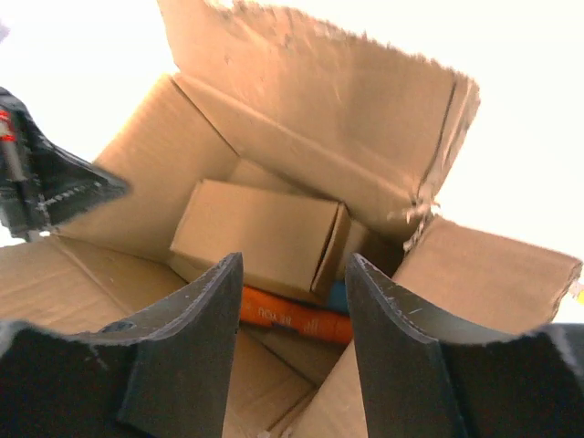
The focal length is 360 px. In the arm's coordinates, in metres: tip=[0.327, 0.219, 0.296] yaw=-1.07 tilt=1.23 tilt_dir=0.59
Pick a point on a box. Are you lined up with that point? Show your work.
Box: pixel (290, 236)
Spot straight below the gripper: (360, 312)
Offset right in the image ≈ -0.060 m
Offset up in the image ≈ 0.072 m
Image right, in the arm's axes = (cos(yaw), sin(yaw)) = (cos(-1.07), sin(-1.07)) = (0.480, -0.877)
Image up, in the arm's axes = (-sin(yaw), cos(yaw)) = (0.877, 0.480)
Move = offset right × image right + offset up × image up = -0.060 × (0.480, -0.877) + 0.072 × (0.877, 0.480) = (0.034, 0.087) m
New position = tip + move = (0.327, 0.219) + (0.034, 0.087) = (0.361, 0.306) m
Length of the move = √(0.034² + 0.087²) = 0.093 m
Lined up (within 0.02 m)? 0.093 ≥ 0.02, so no
